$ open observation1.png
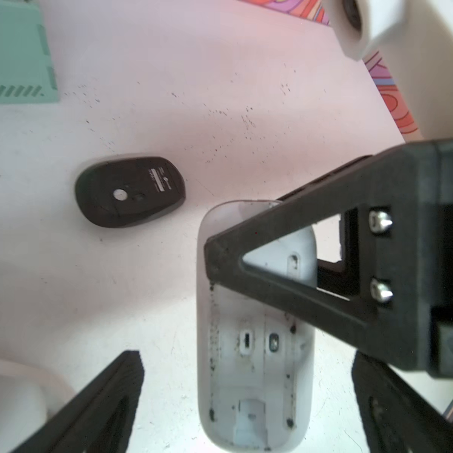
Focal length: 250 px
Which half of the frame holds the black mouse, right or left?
Left.
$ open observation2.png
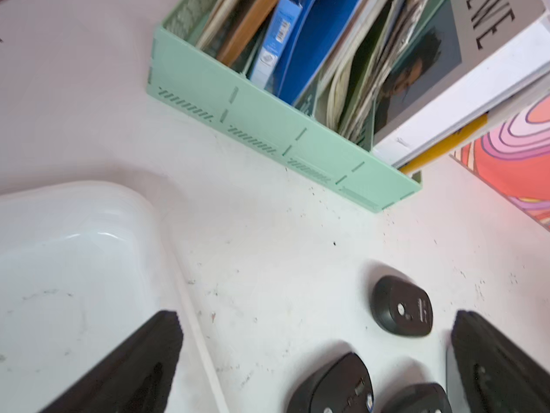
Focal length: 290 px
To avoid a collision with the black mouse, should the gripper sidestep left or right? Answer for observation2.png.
Left.
